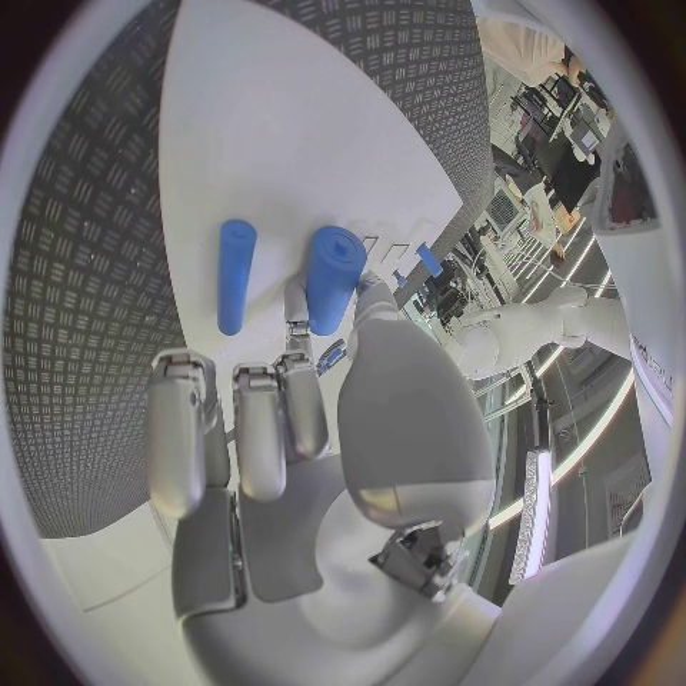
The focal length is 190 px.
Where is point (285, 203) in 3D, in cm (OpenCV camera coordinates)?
(-2.4, -5.2, 7.9)

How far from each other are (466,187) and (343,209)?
27.2 centimetres

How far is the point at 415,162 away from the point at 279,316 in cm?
14.3

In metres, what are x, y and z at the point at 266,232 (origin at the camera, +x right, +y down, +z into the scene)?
(-0.034, -0.043, 0.085)

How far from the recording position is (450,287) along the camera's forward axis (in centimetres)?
152.8

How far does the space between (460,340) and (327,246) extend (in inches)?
12.69

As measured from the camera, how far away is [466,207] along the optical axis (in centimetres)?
31.4

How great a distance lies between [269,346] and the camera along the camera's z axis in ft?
0.595

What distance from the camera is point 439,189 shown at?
0.167 metres

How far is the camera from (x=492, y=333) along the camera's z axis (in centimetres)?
30.1

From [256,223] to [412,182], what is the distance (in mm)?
126

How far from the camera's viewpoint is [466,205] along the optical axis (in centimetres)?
29.7

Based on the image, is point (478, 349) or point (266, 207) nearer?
point (266, 207)

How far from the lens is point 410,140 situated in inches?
3.59

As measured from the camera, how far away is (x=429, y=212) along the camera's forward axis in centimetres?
19.4

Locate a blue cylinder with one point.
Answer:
(330, 279)

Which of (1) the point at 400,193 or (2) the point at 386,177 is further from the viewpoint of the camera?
(1) the point at 400,193

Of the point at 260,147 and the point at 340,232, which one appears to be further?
the point at 340,232
